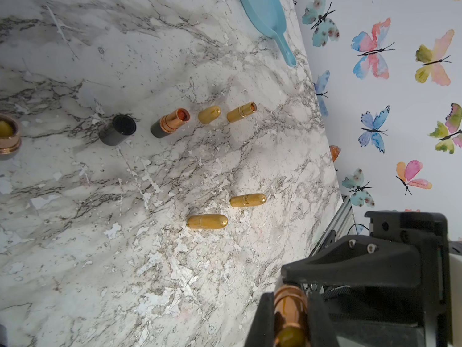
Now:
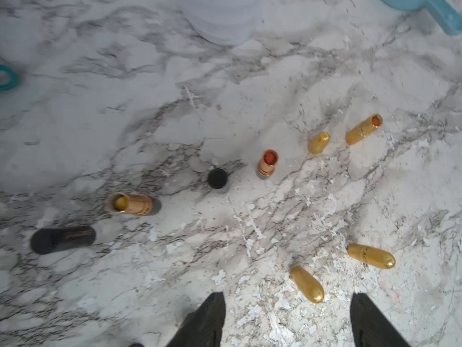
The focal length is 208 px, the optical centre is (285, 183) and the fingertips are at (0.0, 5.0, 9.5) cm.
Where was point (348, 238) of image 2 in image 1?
[231, 193]
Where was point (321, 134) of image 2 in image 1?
[214, 107]
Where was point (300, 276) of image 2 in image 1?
[202, 217]
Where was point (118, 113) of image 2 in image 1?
out of view
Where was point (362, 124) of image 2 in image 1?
[242, 107]
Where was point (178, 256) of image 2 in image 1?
[53, 211]
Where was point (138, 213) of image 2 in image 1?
[2, 149]
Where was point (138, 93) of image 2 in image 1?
out of view
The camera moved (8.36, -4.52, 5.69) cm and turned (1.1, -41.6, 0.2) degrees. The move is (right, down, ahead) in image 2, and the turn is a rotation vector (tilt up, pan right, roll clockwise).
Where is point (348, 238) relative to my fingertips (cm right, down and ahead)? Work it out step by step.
In image 1: (231, 193)
Lens distortion: small
Corrected for the turn = (231, 193) rotated by (-1.1, 41.6, -0.2) degrees = (391, 198)
Shift in x = 391 - 348 = 43 px
Pixels from centre = 391 - 285 = 106 px
Depth = (focal length × move right - pixels from centre × move ahead) / shift = (208 × 8.36 - 106 × 5.69) / 43 = (1738.88 - 603.14) / 43 = 1135.74 / 43 = 26.4 cm
Right of the camera ≈ 8.0 cm
Down from the camera ≈ 6.6 cm
Offset = (right, down, depth) - fingertips = (8.0, 6.6, 26.4) - (0.0, 5.0, 9.5) = (8.0, 1.6, 16.9) cm
Would the fingertips close on that exact spot? no
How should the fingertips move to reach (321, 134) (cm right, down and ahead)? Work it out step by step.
In image 1: (214, 107)
Lens distortion: small
Corrected for the turn = (214, 107) rotated by (-1.1, 41.6, -0.2) degrees = (372, 110)
Shift in x = 372 - 321 = 51 px
Pixels from centre = 372 - 285 = 87 px
Depth = (focal length × move right - pixels from centre × move ahead) / shift = (208 × 8.36 - 87 × 5.69) / 51 = (1738.88 - 495.03) / 51 = 1243.85 / 51 = 24.4 cm
Right of the camera ≈ 4.2 cm
Down from the camera ≈ -5.4 cm
Offset = (right, down, depth) - fingertips = (4.2, -5.4, 24.4) - (0.0, 5.0, 9.5) = (4.2, -10.4, 14.9) cm
Would the fingertips close on that exact spot? no
